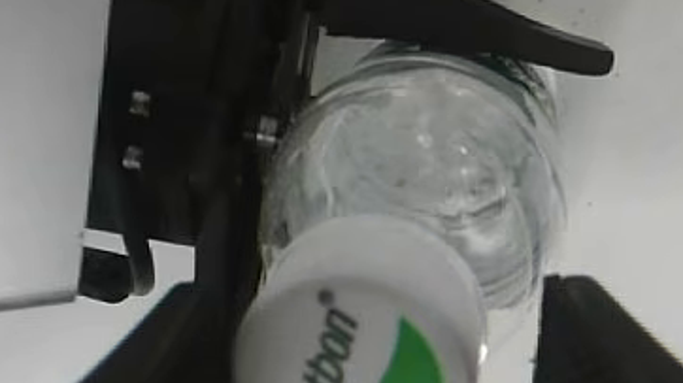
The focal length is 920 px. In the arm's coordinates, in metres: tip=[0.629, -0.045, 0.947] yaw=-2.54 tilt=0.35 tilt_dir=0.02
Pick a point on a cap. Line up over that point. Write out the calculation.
Cap: pixel (357, 378)
Going straight down, the gripper lands at: (380, 346)
Error right in the picture ~ 0.003 m
Error up in the picture ~ 0.005 m (measured parallel to the ground, though from here the point appears below the landing spot)
Picture right, in the arm's axes = (cos(yaw), sin(yaw)) = (cos(-2.54), sin(-2.54)) = (-0.824, -0.566)
Picture up, in the arm's axes = (-sin(yaw), cos(yaw)) = (0.566, -0.824)
Move = error right * picture right + error up * picture up = 0.003 * (-0.824, -0.566) + 0.005 * (0.566, -0.824) = (0.000, -0.006) m
New position = tip + move = (0.629, -0.045) + (0.000, -0.006) = (0.629, -0.051) m
Length of the move = sqrt(0.000**2 + (-0.006)**2) = 0.006 m
Lined up already (within 0.02 m)? 0.006 < 0.02, so yes
